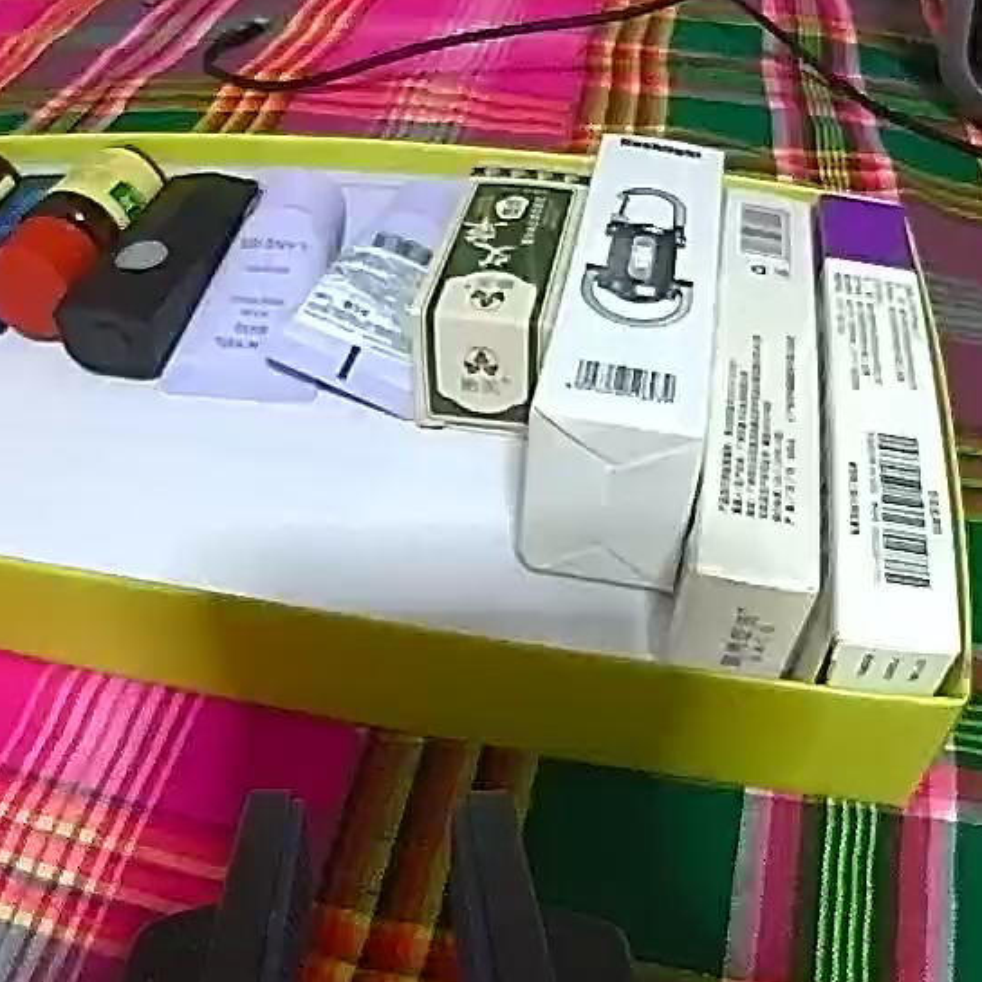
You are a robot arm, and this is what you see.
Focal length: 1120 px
**How much is the width of the white box near [625, 379]?**
2.9 cm

**distance camera the white box near [625, 379]**
19.0 cm

